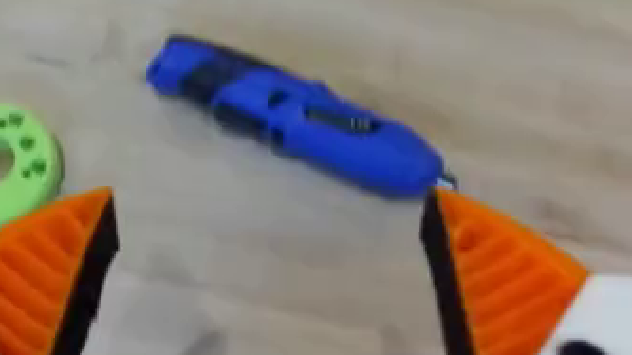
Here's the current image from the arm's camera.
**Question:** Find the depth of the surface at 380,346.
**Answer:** In camera coordinates, the surface at 380,346 has a depth of 0.442 meters.

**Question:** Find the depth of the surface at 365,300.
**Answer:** In camera coordinates, the surface at 365,300 has a depth of 0.450 meters.

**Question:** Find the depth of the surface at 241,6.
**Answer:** In camera coordinates, the surface at 241,6 has a depth of 0.521 meters.

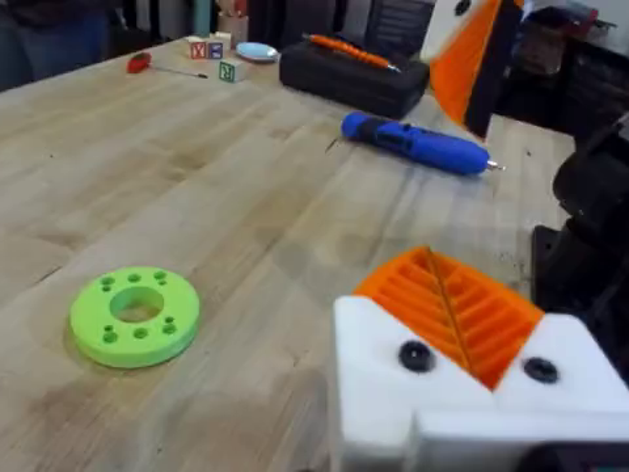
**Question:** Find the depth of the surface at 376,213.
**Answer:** In camera coordinates, the surface at 376,213 has a depth of 0.551 meters.

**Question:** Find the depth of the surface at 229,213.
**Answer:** In camera coordinates, the surface at 229,213 has a depth of 0.500 meters.

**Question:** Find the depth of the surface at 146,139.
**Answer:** In camera coordinates, the surface at 146,139 has a depth of 0.600 meters.

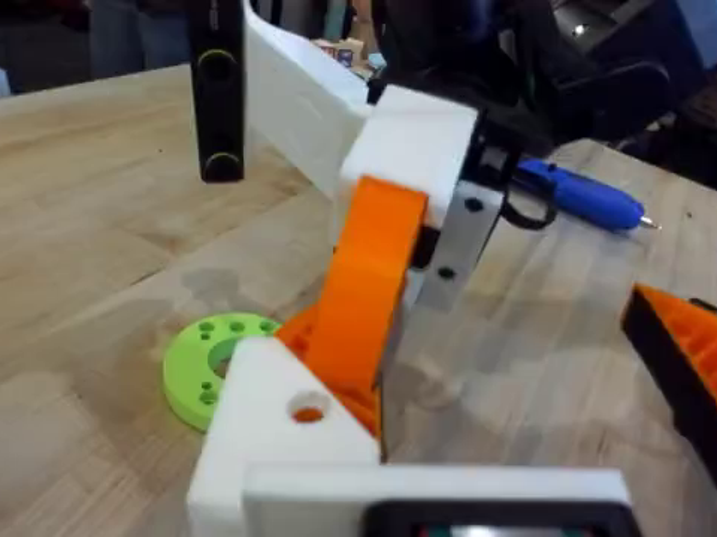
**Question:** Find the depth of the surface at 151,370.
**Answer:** In camera coordinates, the surface at 151,370 has a depth of 0.345 meters.

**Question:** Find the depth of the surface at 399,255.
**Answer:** In camera coordinates, the surface at 399,255 has a depth of 0.124 meters.

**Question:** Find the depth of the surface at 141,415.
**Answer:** In camera coordinates, the surface at 141,415 has a depth of 0.318 meters.

